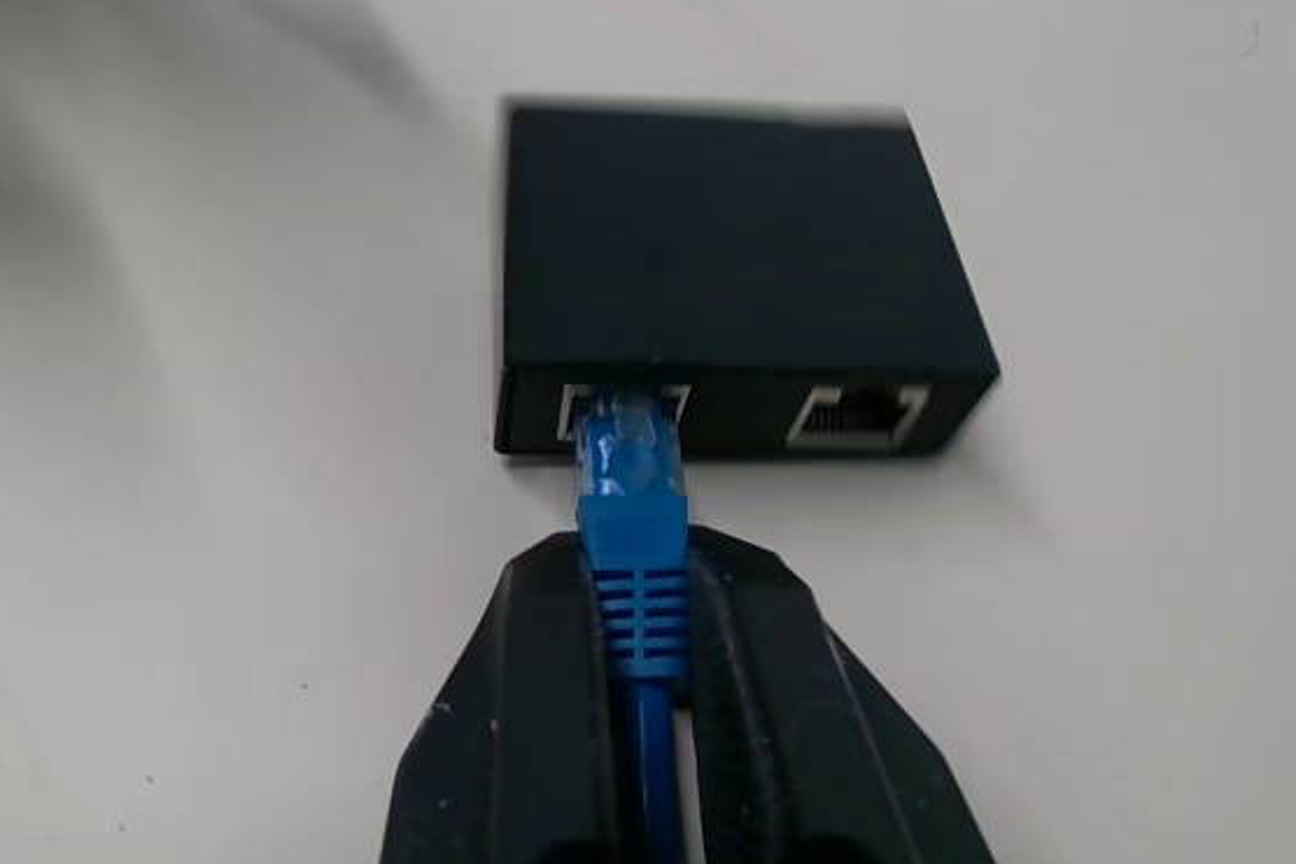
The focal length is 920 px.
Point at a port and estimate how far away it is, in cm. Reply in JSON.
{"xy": [868, 418], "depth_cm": 10.5}
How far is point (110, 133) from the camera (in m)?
0.15
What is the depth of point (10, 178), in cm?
14.0
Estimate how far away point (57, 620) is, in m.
0.10
